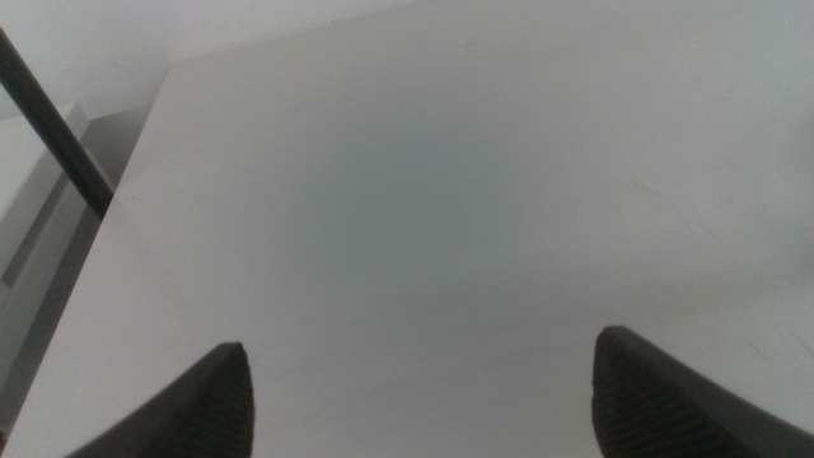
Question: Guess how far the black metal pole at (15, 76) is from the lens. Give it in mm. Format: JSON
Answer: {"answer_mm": 367}

